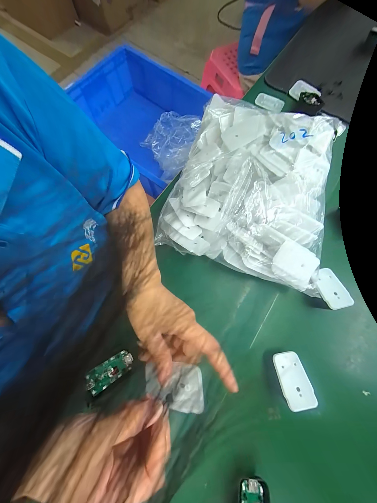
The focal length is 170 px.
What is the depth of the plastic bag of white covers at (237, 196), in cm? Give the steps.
Edge pixels: (269, 111), (238, 271)
Physical size: about 29.4 cm
Size in pixels = sqrt((269 - 238)^2 + (271 - 111)^2) = 163 px
Distance from the camera = focal length * physical size / size in pixels = 170 * 29.4 / 163 = 30.7 cm
